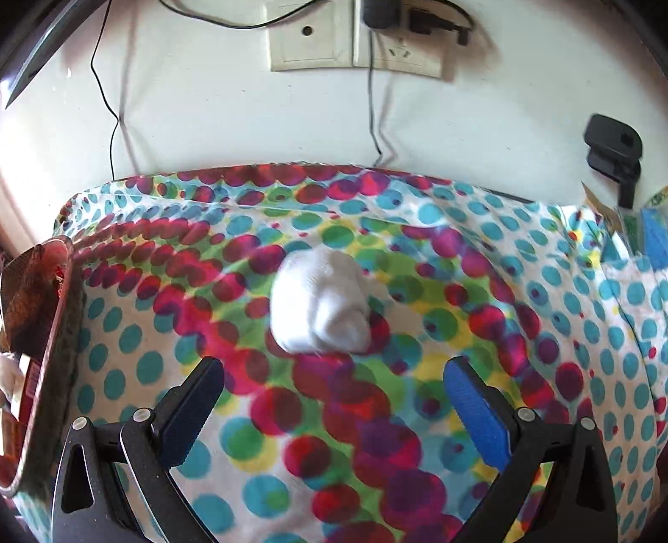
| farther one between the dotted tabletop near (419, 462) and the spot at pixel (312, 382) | the spot at pixel (312, 382) |
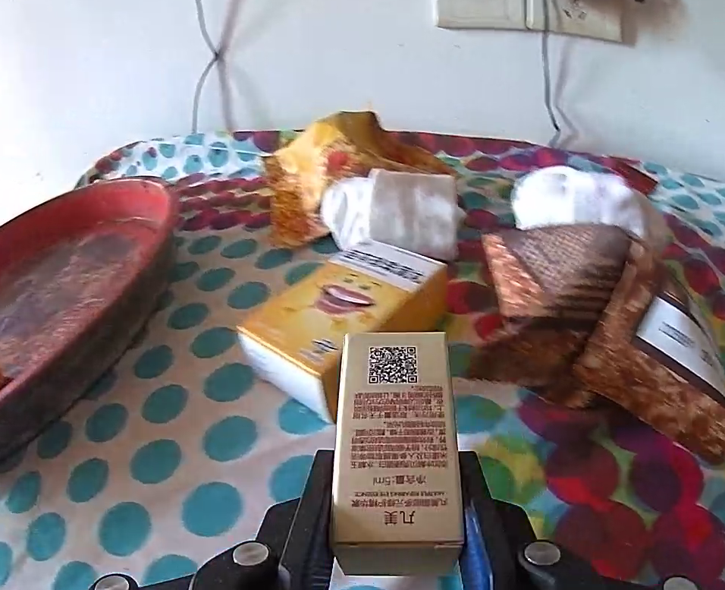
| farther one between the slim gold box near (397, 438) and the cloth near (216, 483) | the cloth |
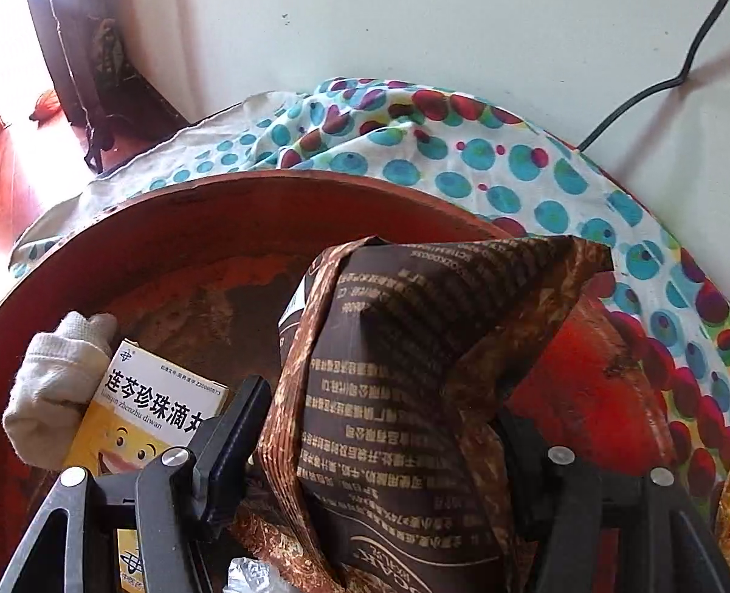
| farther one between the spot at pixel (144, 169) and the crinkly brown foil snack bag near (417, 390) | the spot at pixel (144, 169) |
